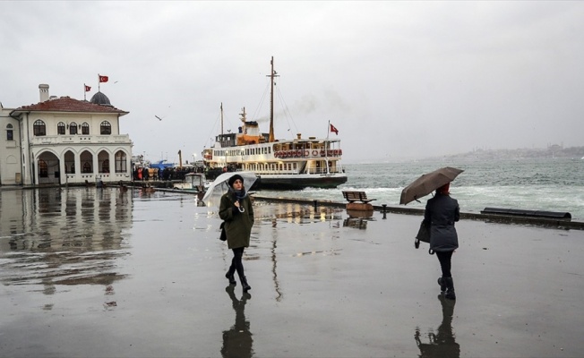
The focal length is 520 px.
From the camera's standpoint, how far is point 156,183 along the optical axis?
48.6 m

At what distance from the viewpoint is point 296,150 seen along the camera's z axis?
54031mm

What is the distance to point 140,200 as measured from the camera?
99.1 ft

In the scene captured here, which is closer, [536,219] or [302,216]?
[536,219]

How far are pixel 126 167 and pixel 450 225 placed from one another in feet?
175

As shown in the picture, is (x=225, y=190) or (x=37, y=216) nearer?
(x=225, y=190)

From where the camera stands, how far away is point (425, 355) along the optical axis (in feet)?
17.0

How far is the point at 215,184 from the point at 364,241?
4.02m

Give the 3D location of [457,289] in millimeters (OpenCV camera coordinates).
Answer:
(2489, 1666, 7844)

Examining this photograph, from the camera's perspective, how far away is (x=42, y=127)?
55.3 metres

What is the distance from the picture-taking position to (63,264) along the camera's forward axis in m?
10.3

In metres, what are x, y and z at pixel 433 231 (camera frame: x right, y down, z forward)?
(2.00, 0.74, 7.40)

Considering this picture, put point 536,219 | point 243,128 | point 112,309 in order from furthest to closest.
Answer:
point 243,128 → point 536,219 → point 112,309

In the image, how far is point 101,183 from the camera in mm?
47094

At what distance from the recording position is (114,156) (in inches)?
2173

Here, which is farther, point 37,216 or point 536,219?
point 37,216

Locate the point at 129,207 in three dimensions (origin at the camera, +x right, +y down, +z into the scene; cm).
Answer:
(-781, 136, 2502)

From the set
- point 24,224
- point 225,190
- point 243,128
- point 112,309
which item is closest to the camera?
point 112,309

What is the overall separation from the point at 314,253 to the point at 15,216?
51.6ft

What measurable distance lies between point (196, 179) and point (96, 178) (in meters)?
13.5

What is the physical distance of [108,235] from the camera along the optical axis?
47.7ft

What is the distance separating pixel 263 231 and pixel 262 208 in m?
7.83

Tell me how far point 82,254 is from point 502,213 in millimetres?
12642
